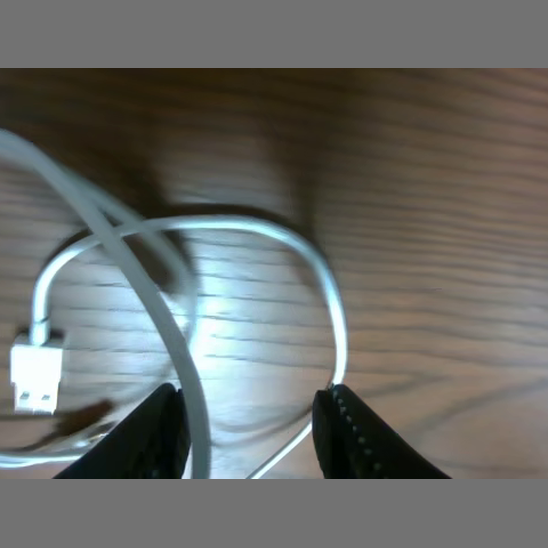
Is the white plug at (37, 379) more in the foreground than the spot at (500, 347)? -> Yes
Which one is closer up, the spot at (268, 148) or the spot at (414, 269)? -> The spot at (268, 148)
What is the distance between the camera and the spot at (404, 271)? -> 12.2 centimetres
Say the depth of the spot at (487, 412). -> 17.8 centimetres
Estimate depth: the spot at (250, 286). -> 11.3 centimetres
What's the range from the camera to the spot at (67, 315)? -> 10.4 centimetres
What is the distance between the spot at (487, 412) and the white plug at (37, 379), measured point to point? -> 18.9 centimetres
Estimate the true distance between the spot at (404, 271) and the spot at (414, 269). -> 0.4 centimetres
